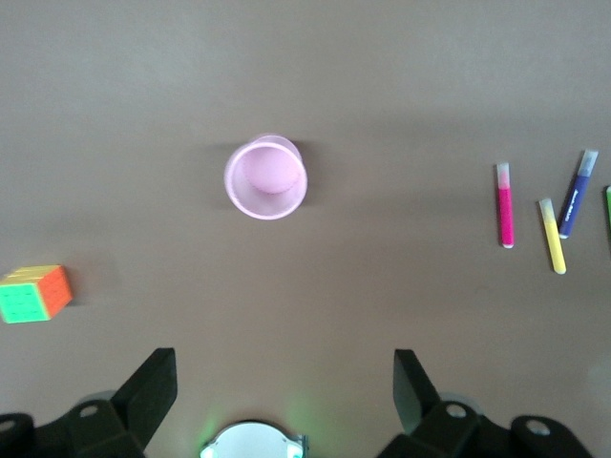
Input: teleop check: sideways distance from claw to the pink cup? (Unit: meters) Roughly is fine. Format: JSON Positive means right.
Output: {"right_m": -0.05}
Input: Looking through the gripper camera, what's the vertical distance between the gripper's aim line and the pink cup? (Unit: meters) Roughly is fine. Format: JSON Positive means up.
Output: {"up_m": 0.11}
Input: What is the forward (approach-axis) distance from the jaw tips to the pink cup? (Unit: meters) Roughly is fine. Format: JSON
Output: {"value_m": 0.34}
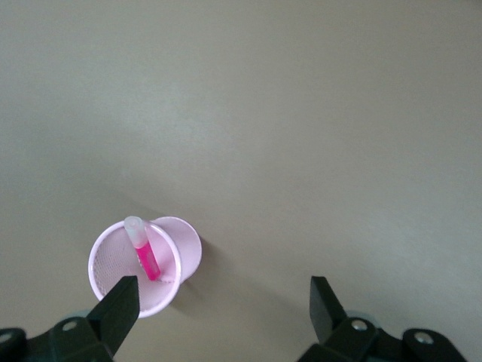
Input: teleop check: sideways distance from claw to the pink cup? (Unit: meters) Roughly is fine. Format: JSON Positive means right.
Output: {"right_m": -0.12}
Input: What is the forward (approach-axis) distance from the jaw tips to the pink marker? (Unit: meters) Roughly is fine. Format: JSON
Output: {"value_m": 0.09}
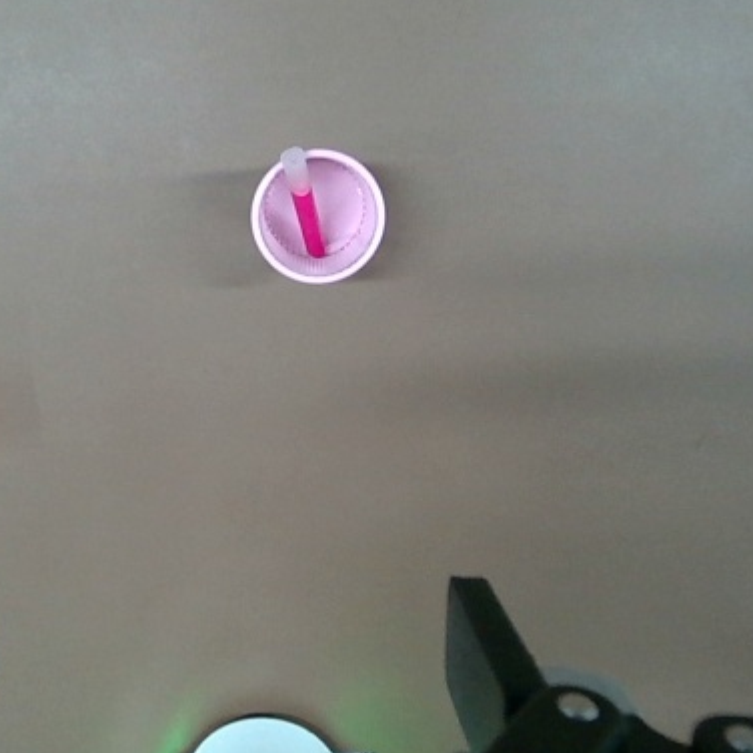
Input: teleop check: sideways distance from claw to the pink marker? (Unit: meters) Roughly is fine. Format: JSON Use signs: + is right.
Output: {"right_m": 0.03}
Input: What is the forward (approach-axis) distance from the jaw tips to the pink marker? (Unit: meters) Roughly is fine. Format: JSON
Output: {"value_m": 0.35}
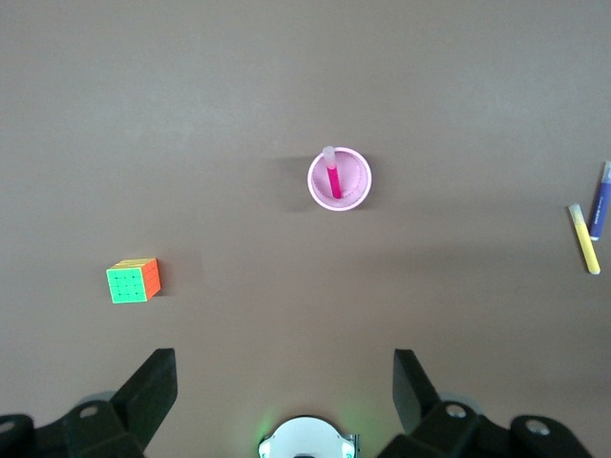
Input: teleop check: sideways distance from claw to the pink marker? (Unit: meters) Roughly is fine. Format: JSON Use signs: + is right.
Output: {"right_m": 0.04}
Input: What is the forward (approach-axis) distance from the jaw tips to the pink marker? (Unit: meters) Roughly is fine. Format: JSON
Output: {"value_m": 0.35}
